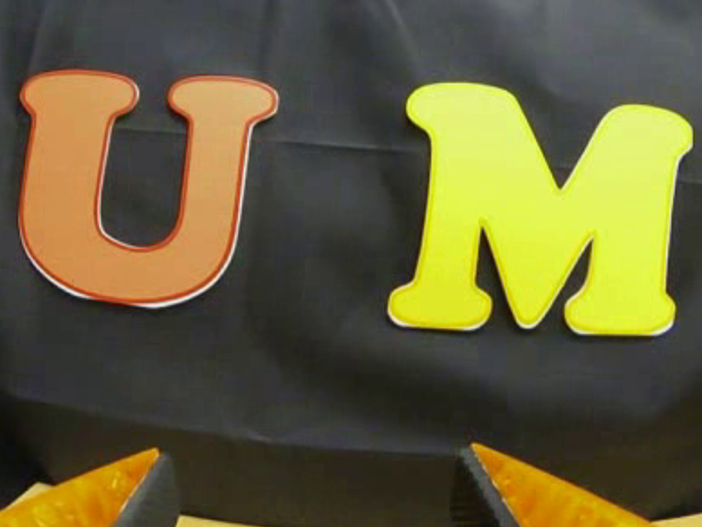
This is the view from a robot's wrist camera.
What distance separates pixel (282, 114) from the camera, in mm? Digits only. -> 612
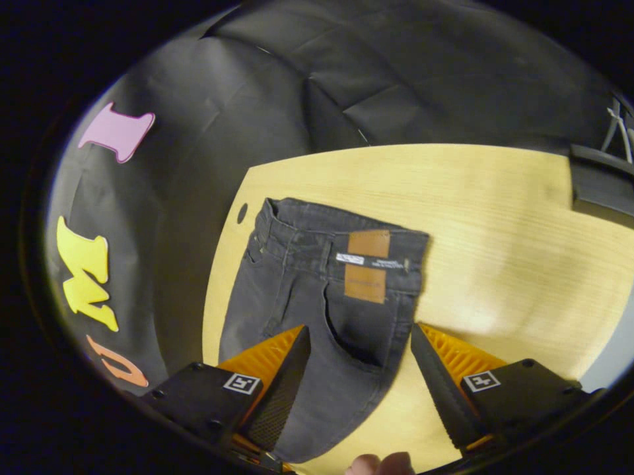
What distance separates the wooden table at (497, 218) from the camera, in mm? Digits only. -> 101
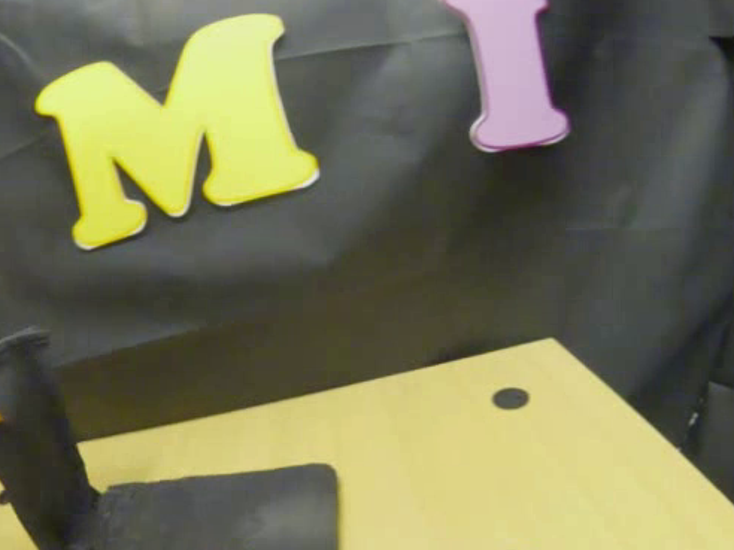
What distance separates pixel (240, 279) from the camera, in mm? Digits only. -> 619
